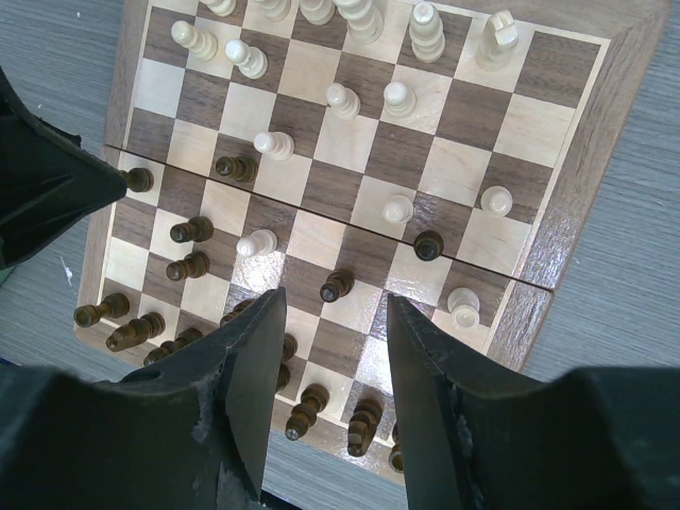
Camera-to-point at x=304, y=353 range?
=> 25.4 centimeters
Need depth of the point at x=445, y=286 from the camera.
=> 22.6 centimeters
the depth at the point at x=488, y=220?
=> 21.6 centimeters
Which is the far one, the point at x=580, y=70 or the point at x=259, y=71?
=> the point at x=259, y=71
